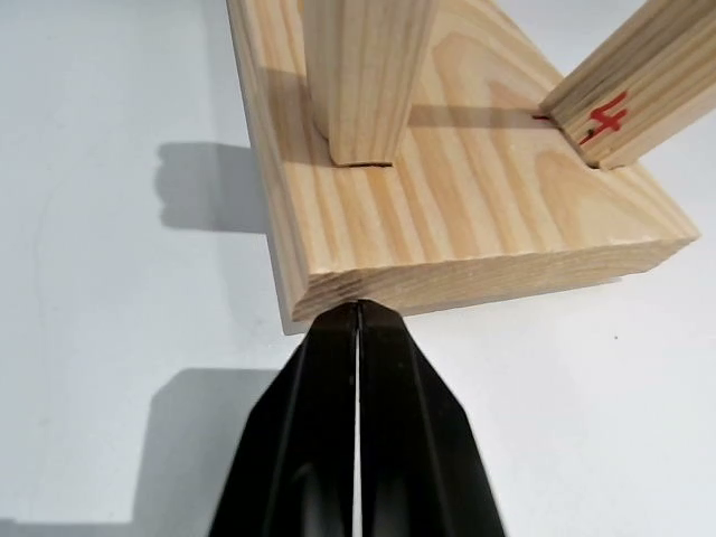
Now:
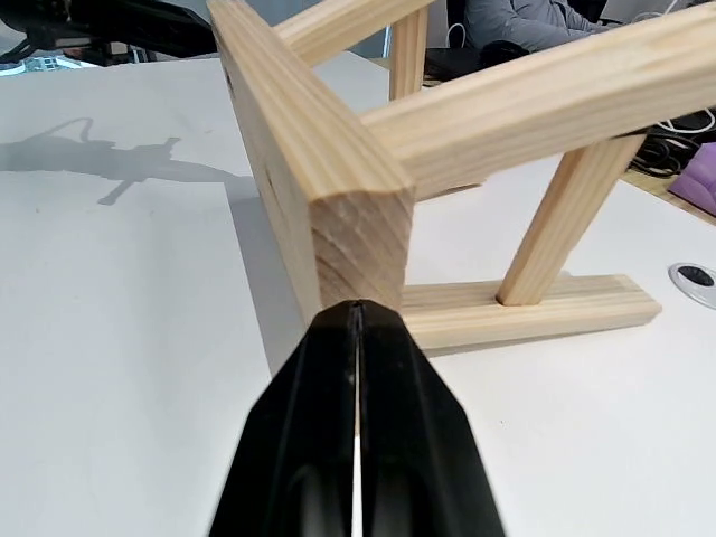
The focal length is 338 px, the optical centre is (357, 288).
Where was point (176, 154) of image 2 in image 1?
out of view
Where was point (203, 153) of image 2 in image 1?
out of view
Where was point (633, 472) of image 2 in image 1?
out of view
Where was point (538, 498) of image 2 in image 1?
[646, 448]
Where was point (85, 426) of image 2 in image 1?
[49, 210]
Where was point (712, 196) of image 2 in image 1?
out of view
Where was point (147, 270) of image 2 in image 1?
[160, 37]
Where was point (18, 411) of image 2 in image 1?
out of view
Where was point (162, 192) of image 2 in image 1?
out of view
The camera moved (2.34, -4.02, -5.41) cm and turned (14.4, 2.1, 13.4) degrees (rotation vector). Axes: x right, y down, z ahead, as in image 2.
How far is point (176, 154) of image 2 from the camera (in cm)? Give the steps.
Same point in image 1: out of view, so can't triangulate
Depth by eye ~ 35.3 cm
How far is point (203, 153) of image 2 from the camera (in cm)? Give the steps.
Same point in image 1: out of view, so can't triangulate
Depth by eye ~ 35.9 cm
